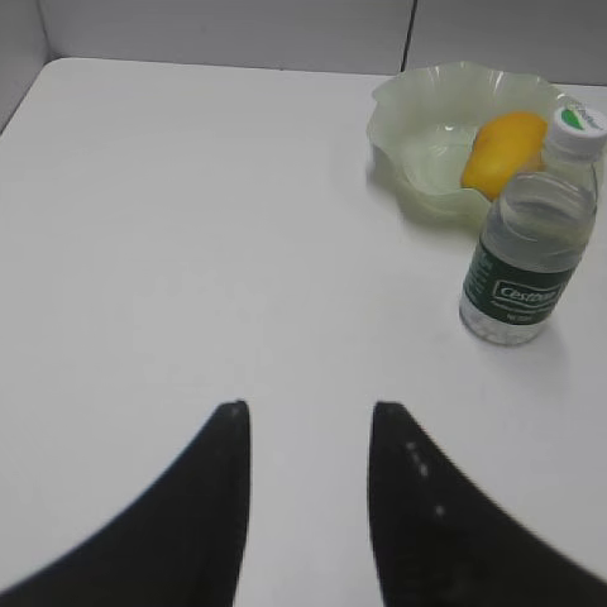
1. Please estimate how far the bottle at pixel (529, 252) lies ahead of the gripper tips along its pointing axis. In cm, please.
About 26.1 centimeters.
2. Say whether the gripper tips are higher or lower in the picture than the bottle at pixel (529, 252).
The gripper tips are lower in the picture.
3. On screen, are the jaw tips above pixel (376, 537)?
Yes.
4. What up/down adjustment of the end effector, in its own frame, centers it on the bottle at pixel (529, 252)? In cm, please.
Go 4.4 centimeters down.
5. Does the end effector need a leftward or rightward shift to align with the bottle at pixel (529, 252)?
From what I can see, right.
